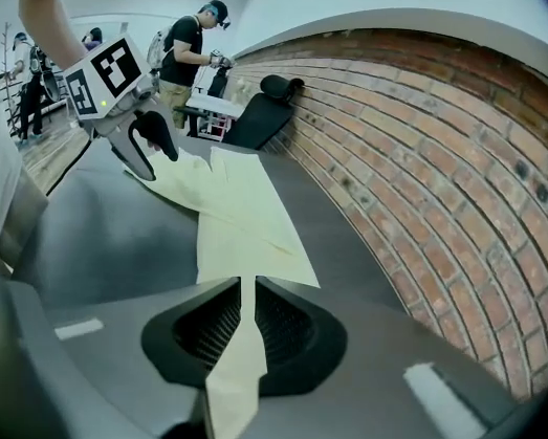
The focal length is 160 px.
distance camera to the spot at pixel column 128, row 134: 5.3 in.
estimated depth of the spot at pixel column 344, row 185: 22.2 in.
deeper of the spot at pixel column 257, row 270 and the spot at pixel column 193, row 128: The spot at pixel column 193, row 128.
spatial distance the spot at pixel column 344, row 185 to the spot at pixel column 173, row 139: 21.9 in.
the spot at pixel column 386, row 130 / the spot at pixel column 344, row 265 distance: 17.0 in.
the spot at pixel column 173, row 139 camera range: 8.1 in.
